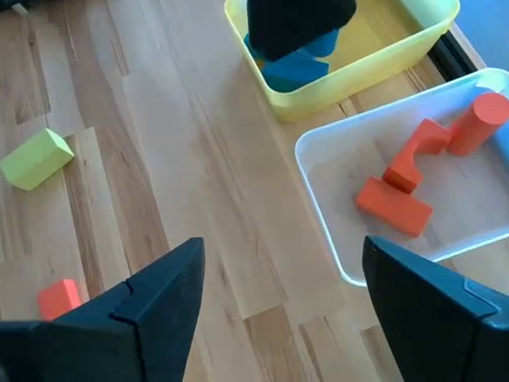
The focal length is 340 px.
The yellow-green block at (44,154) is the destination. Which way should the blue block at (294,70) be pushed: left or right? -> left
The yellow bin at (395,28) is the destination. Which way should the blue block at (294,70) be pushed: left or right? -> right
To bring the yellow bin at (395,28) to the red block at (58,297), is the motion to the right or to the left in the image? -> left
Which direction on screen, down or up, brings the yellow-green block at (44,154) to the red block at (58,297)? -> down
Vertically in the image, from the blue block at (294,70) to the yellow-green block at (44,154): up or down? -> down
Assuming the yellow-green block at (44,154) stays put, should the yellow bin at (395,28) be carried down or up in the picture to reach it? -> down
